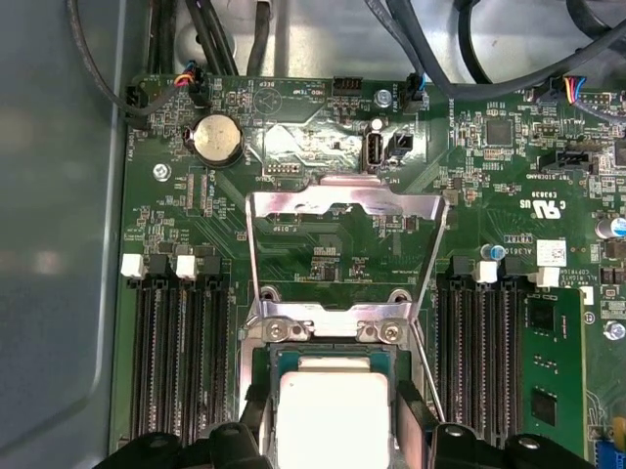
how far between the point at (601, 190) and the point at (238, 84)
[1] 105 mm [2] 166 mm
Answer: 2
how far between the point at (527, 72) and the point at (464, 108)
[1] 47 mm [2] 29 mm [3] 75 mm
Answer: 1
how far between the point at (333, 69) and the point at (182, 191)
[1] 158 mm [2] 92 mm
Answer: 2
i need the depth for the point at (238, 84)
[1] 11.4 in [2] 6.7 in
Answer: 2
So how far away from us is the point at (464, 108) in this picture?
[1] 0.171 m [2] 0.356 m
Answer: 1
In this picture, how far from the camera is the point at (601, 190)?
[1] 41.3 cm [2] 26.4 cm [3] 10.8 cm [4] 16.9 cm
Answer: 4
